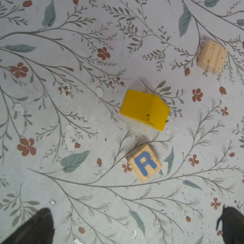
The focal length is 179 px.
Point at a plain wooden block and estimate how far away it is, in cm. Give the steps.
Location: (211, 58)
Endpoints: (199, 52), (225, 62)
Apparent size = √((225 - 199)² + (62 - 52)²) = 28 px
True size ≈ 3.5 cm
Distance = focal length × true size / apparent size = 179 × 3.5 / 28 = 22.4 cm
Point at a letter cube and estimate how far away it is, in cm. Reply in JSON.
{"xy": [144, 162], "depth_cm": 20.2}
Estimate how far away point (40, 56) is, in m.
0.20
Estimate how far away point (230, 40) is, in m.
0.25
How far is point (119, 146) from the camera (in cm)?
21.1
